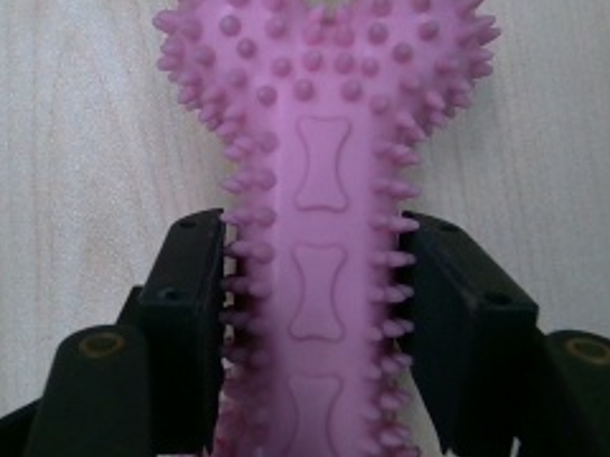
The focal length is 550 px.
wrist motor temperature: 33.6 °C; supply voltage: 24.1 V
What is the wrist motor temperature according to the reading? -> 33.6 °C
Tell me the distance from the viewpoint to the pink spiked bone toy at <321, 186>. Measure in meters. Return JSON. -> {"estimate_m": 0.07}
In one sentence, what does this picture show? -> A pink, bone-shaped toy covered in spikes sits between two black gripper fingers above a pale, wood-grained surface.
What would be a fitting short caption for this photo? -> Pink spiky bone toy between gripper fingers
